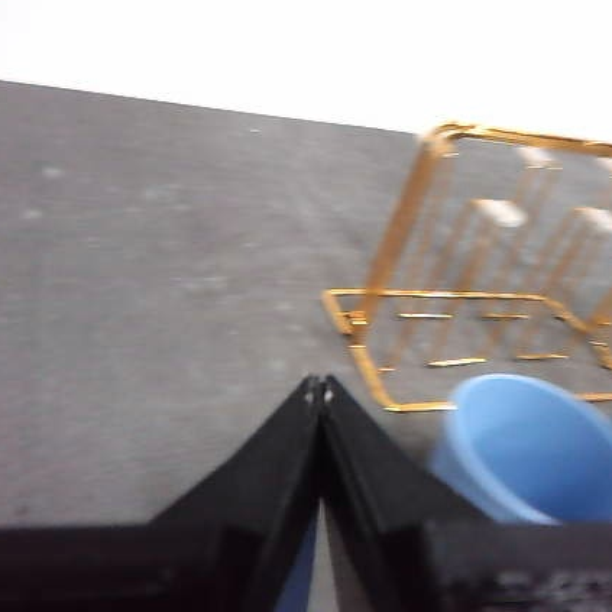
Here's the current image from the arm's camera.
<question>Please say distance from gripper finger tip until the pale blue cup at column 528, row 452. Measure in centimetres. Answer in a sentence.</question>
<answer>The separation between the fingertips and the pale blue cup at column 528, row 452 measures 22.2 centimetres.</answer>
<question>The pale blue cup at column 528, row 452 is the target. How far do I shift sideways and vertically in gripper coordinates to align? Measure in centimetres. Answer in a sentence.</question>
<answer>To center the pale blue cup at column 528, row 452 on the tool axis, the gripper moves 10.2 centimetres right and 12.5 centimetres down.</answer>
